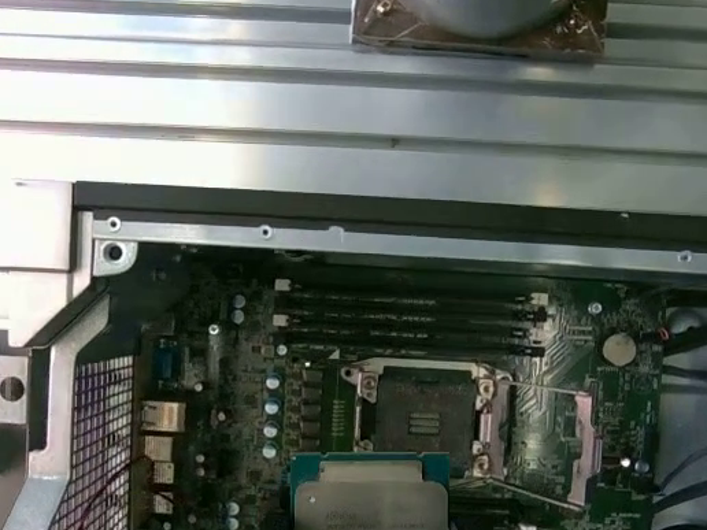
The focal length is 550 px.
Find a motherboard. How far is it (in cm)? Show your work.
Position in the image: (524, 377)
Edge pixels: (143, 410), (655, 432)
Size in the image = sqrt((655 - 143)^2 + (432 - 410)^2) = 512 px
Physical size ≈ 30.4 cm
Distance = focal length * physical size / size in the image = 550 * 30.4 / 512 = 32.7 cm
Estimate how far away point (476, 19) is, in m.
0.330
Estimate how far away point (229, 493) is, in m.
0.331
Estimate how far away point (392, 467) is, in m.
0.154
